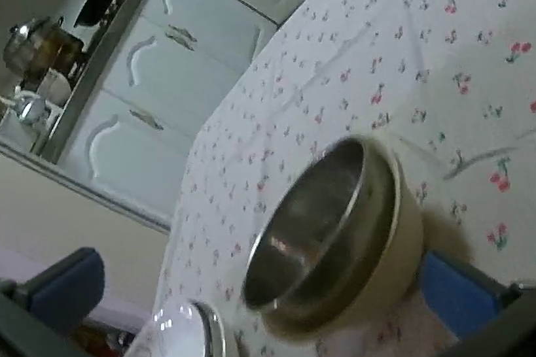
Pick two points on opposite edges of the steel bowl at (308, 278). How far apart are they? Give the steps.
Real size: about 8.0 cm
Edges: (276, 312), (382, 151)
Size in pixels = sqrt((382 - 276)^2 + (312 - 151)^2) = 193 px
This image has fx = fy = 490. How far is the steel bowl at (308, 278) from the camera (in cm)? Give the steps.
Depth = focal length * real size / size in pixels = 490 * 8.0 / 193 = 20.3 cm
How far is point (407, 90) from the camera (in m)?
0.293
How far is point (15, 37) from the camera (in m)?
1.562
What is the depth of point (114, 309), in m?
1.098
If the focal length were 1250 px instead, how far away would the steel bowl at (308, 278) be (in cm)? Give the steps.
Depth = focal length * real size / size in pixels = 1250 * 8.0 / 193 = 51.8 cm
